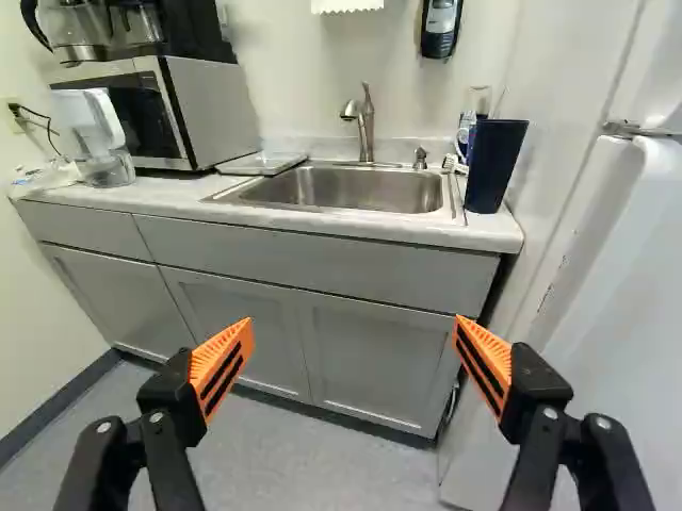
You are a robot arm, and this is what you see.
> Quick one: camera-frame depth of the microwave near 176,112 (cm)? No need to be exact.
Roughly 71 cm from the viewpoint.
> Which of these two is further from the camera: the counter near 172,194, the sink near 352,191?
The sink is the farther one.
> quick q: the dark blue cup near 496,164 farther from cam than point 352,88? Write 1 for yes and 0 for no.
0
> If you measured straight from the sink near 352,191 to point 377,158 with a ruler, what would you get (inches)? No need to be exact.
They're about 7 in apart.
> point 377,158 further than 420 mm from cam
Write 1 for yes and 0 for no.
1
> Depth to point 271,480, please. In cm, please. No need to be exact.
I'd say 79 cm.
